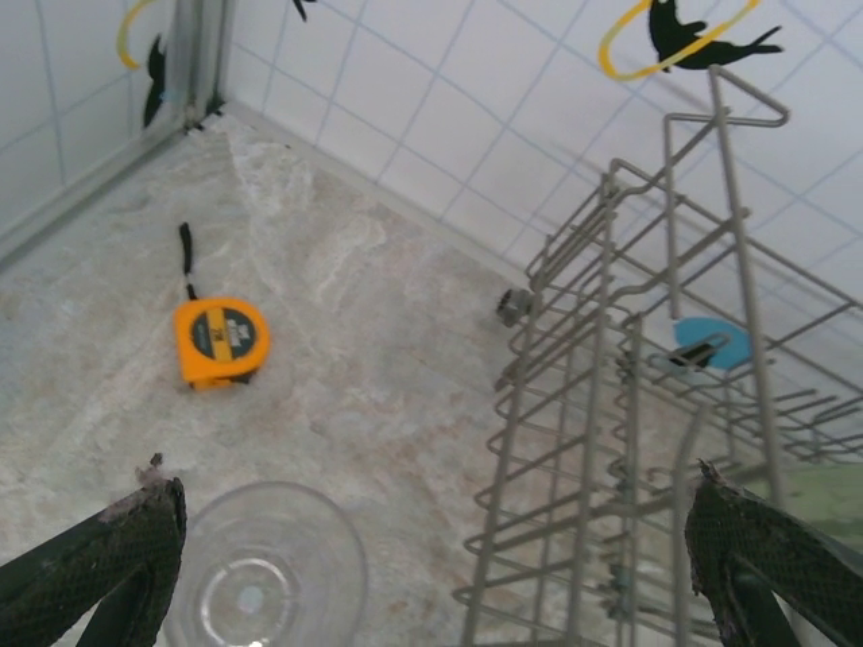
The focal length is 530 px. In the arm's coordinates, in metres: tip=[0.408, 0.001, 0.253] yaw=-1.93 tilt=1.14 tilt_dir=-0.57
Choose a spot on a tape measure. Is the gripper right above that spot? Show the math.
Tape measure: at (223, 333)
Spot straight below the gripper: (244, 631)
Error right in the picture ≈ -0.048 m
Error up in the picture ≈ 0.167 m
Picture right, in the arm's axes = (cos(yaw), sin(yaw)) = (cos(-1.93), sin(-1.93)) = (-0.352, -0.936)
Picture up, in the arm's axes = (-sin(yaw), cos(yaw)) = (0.936, -0.352)
Move = error right · picture right + error up · picture up = -0.048 · (-0.352, -0.936) + 0.167 · (0.936, -0.352) = (0.173, -0.014) m
New position = tip + move = (0.408, 0.001) + (0.173, -0.014) = (0.581, -0.013) m
Length of the move = √(0.173² + (-0.014)²) = 0.174 m
Lined up (within 0.02 m)? 0.174 ≥ 0.02, so no
